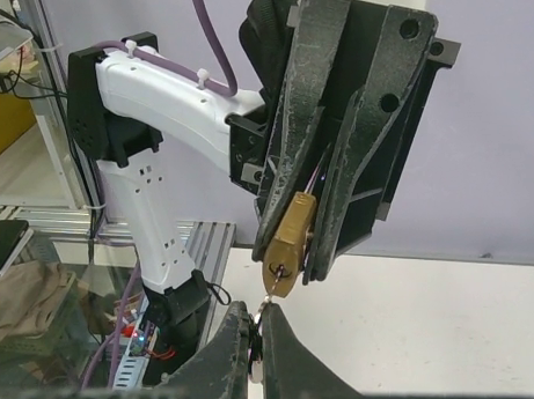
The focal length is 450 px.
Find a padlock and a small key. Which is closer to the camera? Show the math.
Padlock: pixel (285, 251), depth ≈ 15.1 cm
Small key: pixel (258, 353), depth ≈ 10.1 cm
Comparison: 10.1 < 15.1
Closer to the camera: small key
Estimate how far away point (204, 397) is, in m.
0.073
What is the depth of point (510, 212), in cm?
87.5
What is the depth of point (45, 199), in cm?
242.3
